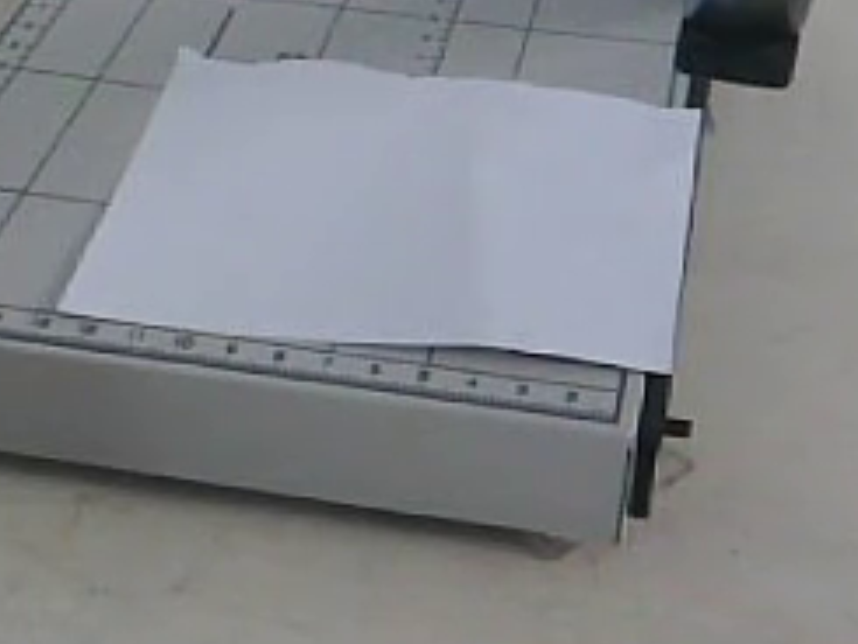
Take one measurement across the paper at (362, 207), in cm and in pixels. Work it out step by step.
Real span ≈ 12.9 cm
Endpoints: (124, 181), (684, 243)
Span in the image = √((684 − 124)² + (243 − 181)²) = 563 px
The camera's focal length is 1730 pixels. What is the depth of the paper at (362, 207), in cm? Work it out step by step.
Distance = focal length × real span ÷ span in the image = 1730 × 12.9 ÷ 563 = 39.6 cm
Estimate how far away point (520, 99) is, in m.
0.424
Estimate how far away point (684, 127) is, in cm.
41.9
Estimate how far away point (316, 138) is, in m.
0.412
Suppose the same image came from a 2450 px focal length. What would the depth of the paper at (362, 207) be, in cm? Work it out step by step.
Distance = focal length × real span ÷ span in the image = 2450 × 12.9 ÷ 563 = 56.1 cm
